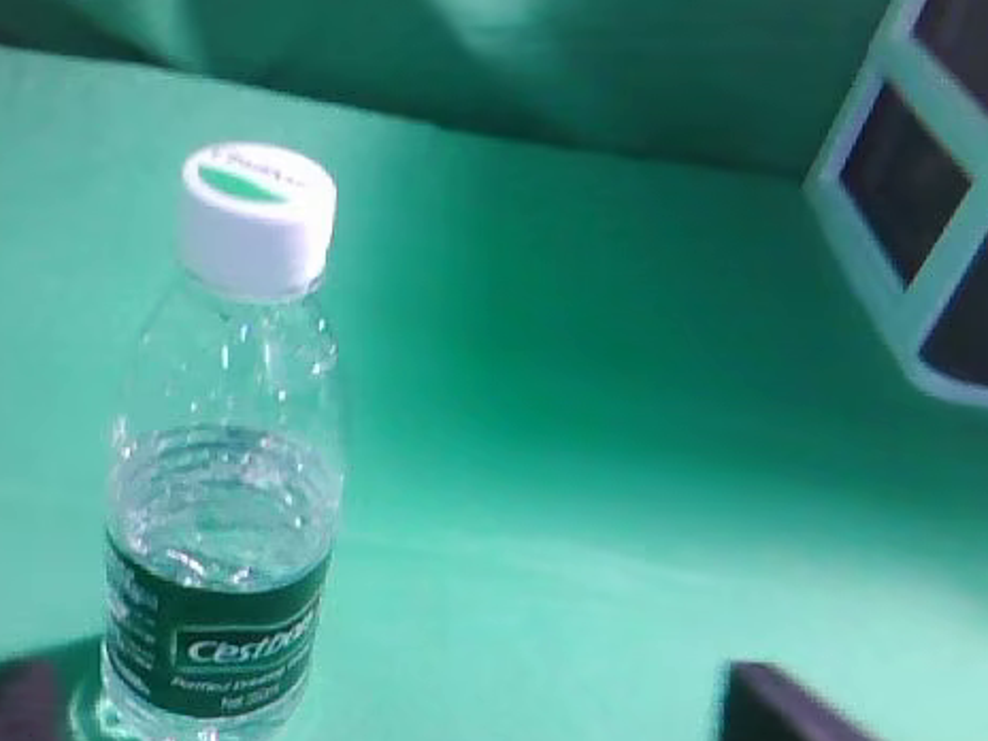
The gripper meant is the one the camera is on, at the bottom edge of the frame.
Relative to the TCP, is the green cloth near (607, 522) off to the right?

Yes

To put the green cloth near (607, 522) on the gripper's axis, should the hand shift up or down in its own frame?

Down

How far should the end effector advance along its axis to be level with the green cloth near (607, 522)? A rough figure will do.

29 cm

